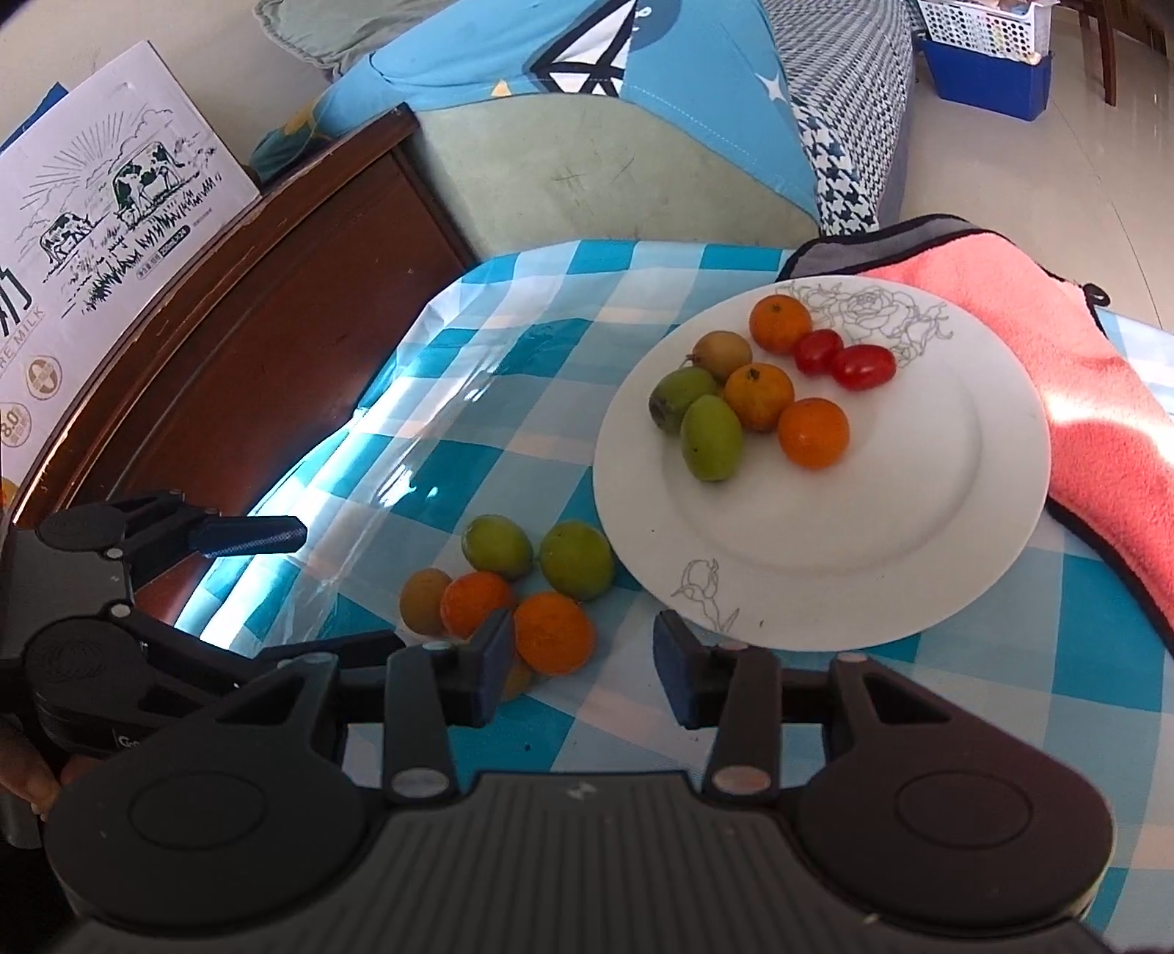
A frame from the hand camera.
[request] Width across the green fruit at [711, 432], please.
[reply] That'd be about 2.5 cm.
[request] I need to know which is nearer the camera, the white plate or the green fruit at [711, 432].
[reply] The white plate, it seems.
